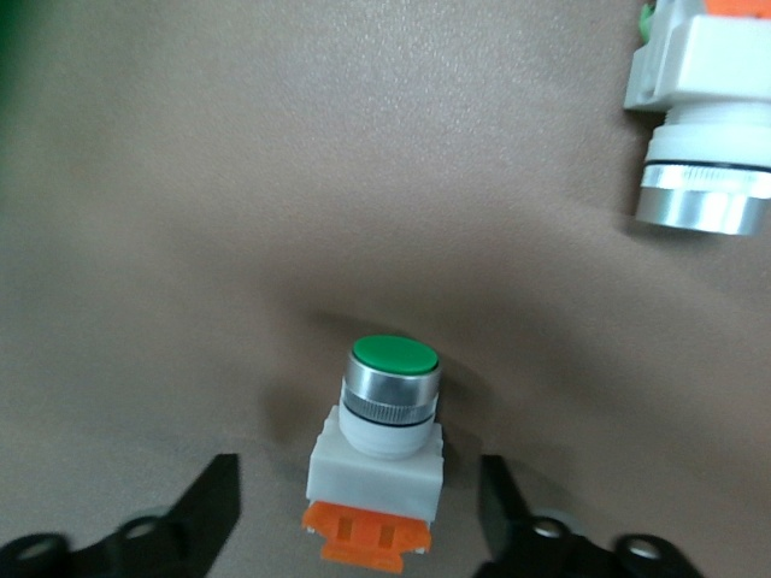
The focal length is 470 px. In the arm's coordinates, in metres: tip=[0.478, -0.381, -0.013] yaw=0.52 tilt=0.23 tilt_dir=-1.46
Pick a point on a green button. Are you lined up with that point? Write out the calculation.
Green button: at (378, 463)
Going straight down, the gripper lands at: (359, 470)
Offset right in the image ≈ 0.011 m
Offset up in the image ≈ 0.025 m
Image right, in the arm's axes = (cos(yaw), sin(yaw)) = (cos(0.52), sin(0.52)) = (0.868, 0.497)
Image up, in the arm's axes = (-sin(yaw), cos(yaw)) = (-0.497, 0.868)
Move = offset right × image right + offset up × image up = 0.011 × (0.868, 0.497) + 0.025 × (-0.497, 0.868) = (-0.003, 0.027) m
New position = tip + move = (0.478, -0.381) + (-0.003, 0.027) = (0.475, -0.354) m
Distance to move = √((-0.003)² + 0.027²) = 0.027 m
Lined up (within 0.02 m)? 0.027 ≥ 0.02, so no
